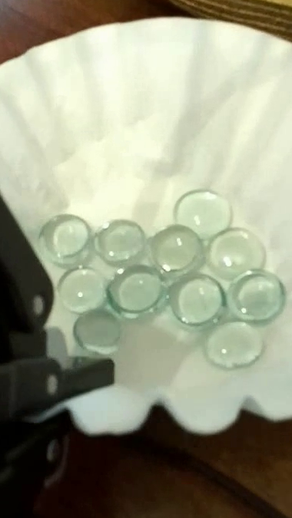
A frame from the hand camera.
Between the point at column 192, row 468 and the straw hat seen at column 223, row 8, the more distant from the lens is the straw hat seen at column 223, row 8.
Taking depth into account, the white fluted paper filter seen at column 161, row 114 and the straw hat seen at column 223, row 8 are 5.5 cm apart.
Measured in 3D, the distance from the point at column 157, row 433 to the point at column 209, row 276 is 5.3 cm.
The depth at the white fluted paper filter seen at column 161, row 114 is 19.9 cm.
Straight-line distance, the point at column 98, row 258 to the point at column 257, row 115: 7.1 cm.
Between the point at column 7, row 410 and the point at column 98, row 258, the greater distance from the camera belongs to the point at column 98, row 258.
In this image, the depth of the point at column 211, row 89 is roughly 19.4 cm.
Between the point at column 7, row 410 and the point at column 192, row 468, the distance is 8.3 cm.
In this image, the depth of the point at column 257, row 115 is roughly 19.0 cm.
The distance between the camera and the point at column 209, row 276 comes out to 18.6 cm.
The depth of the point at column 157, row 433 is 17.3 cm.
